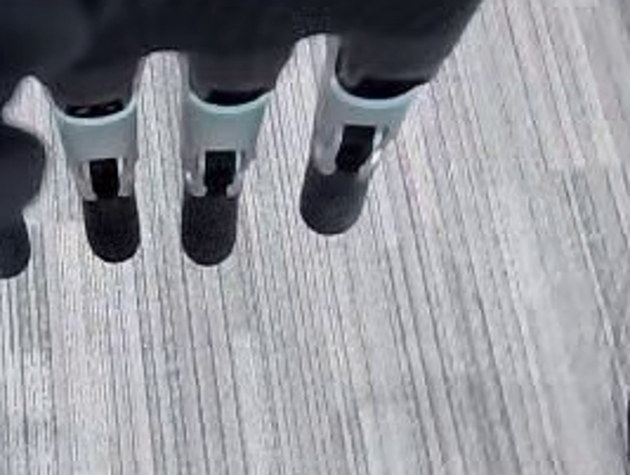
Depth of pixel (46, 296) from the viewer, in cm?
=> Approx. 58.7 cm.
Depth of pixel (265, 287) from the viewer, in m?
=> Approx. 0.630 m.
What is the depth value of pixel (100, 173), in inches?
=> Approx. 6.4 in.
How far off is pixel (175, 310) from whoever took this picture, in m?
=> Approx. 0.606 m.
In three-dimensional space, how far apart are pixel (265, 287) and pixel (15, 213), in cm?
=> Approx. 56.8 cm.
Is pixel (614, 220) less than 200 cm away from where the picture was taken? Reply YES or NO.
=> YES.
